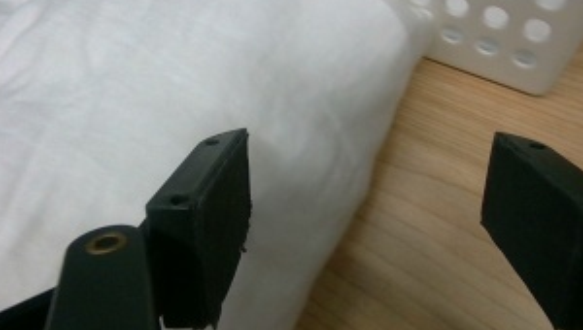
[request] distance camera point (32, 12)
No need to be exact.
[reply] I'd estimate 6 in.
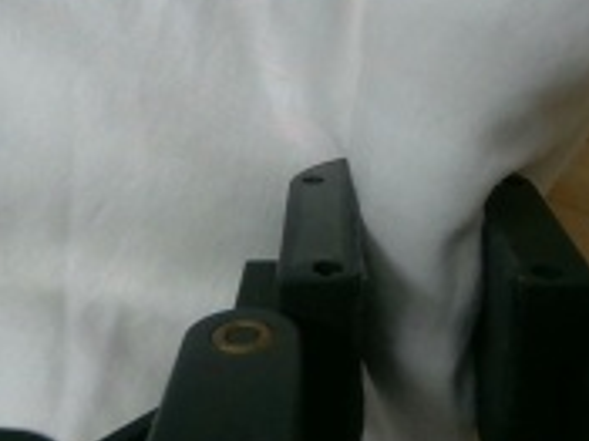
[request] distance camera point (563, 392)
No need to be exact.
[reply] I'd estimate 3 in.
